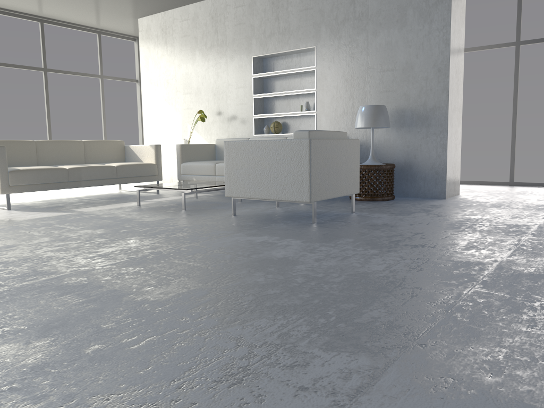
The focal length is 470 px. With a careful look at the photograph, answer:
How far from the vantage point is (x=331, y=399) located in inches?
40.0

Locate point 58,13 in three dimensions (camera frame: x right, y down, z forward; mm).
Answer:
(-3077, -2747, 6795)

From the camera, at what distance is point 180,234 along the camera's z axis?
3.00m

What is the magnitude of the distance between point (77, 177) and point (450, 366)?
4476 mm

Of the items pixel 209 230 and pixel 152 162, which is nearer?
pixel 209 230

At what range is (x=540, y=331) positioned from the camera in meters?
1.36

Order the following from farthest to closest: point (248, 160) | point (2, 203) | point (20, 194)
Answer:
point (20, 194), point (2, 203), point (248, 160)

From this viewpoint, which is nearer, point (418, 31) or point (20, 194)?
point (418, 31)

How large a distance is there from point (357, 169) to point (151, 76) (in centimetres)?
448

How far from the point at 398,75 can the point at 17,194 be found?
4.80 metres

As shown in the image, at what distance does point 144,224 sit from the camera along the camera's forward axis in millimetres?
3408

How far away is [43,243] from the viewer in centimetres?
278

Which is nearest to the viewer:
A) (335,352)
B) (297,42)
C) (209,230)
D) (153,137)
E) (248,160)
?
(335,352)

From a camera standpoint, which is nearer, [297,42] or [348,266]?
[348,266]

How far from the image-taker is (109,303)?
1.67 m

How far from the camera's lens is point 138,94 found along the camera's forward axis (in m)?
8.42

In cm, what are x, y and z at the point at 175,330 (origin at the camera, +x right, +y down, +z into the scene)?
(-29, 38, 141)

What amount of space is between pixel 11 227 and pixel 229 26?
389 centimetres

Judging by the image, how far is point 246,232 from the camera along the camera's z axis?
3006 millimetres

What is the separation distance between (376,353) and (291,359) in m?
0.23

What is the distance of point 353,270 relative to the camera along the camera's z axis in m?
2.07

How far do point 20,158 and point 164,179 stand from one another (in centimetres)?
243

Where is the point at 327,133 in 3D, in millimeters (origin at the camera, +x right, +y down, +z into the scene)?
(411, -525, 3490)
